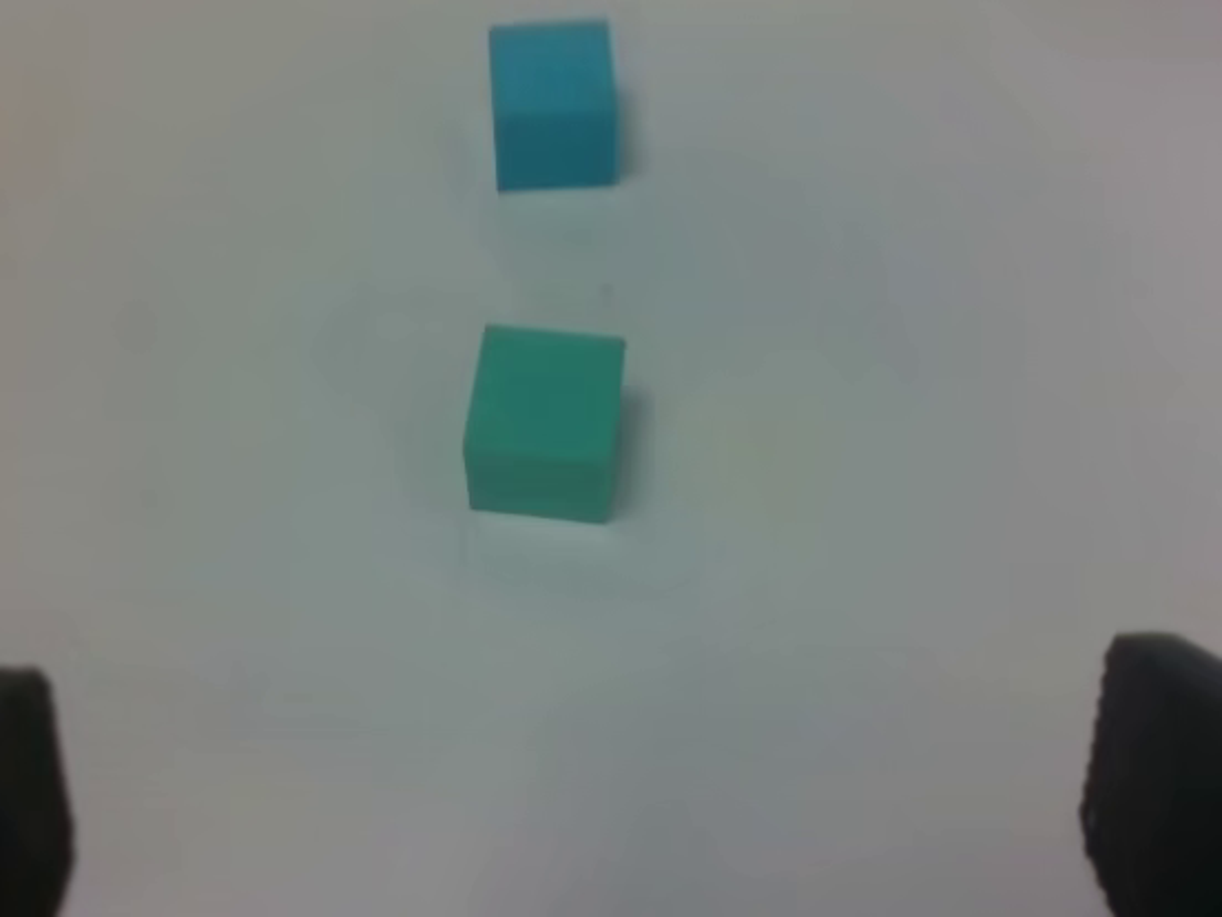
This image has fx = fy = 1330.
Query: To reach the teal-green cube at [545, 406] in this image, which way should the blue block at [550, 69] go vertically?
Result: down
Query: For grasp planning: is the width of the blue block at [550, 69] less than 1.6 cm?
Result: nope
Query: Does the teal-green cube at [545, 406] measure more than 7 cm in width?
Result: nope
